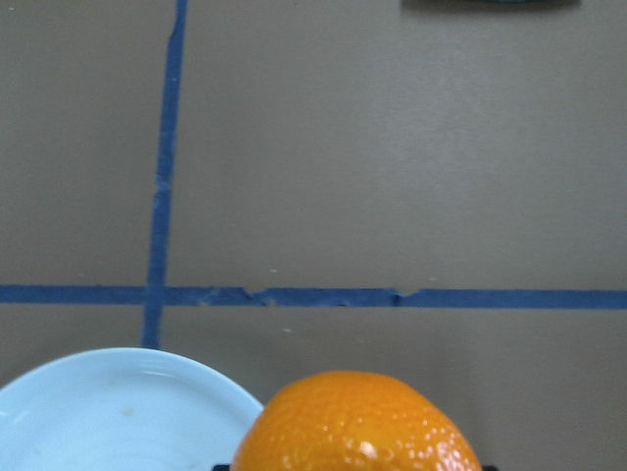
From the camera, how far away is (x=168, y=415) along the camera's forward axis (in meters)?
0.222

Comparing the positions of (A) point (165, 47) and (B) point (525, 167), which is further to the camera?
(A) point (165, 47)

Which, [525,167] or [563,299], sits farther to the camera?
[525,167]

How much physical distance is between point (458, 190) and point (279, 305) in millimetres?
117

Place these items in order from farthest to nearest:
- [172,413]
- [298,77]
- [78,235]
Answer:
1. [298,77]
2. [78,235]
3. [172,413]

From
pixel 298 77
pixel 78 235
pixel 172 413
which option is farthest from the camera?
pixel 298 77

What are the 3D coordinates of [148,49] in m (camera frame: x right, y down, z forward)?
(-0.104, -0.115, 0.282)

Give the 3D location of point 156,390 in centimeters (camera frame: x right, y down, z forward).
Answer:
(-7.8, 7.7, 22.4)

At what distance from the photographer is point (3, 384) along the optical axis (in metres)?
0.233

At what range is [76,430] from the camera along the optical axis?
0.222 metres

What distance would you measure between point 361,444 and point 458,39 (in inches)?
9.54

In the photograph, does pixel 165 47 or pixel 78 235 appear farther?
pixel 165 47

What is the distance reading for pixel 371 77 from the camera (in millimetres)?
272

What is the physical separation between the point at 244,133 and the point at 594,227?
7.88 inches

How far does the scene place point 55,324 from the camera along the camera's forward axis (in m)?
0.240

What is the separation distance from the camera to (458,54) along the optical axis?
0.900 ft

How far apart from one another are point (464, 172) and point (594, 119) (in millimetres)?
83

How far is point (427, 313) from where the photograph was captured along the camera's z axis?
234 mm

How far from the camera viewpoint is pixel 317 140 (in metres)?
0.262

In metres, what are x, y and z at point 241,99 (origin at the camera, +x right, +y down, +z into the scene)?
(-0.044, -0.080, 0.271)

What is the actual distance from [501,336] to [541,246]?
0.053m

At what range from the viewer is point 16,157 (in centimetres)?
26.5

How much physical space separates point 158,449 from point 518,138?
0.829 ft
